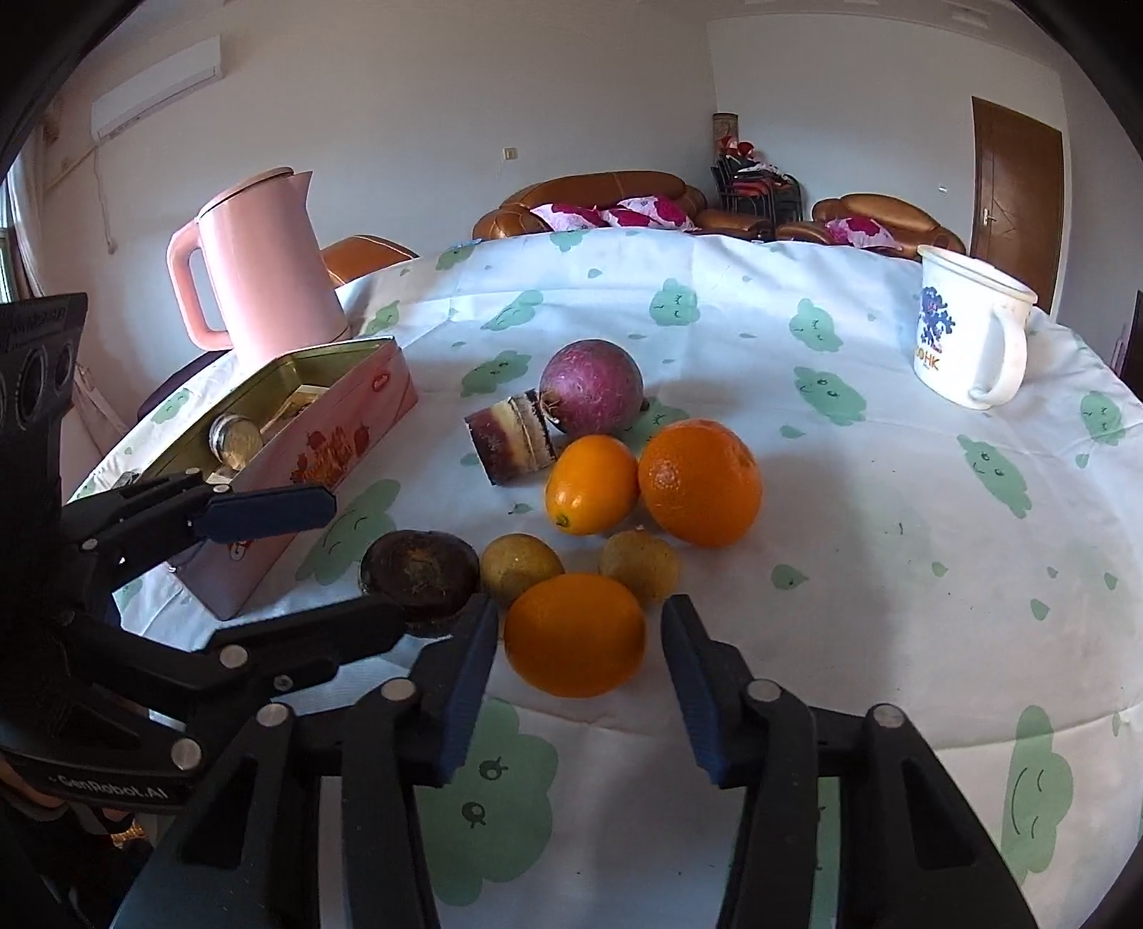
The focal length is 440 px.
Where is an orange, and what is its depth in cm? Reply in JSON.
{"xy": [573, 630], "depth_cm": 10.7}
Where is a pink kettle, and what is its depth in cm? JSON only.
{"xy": [256, 236], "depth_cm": 29.2}
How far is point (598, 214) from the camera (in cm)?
228.2
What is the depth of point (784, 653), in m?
0.12
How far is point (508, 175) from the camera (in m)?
2.33
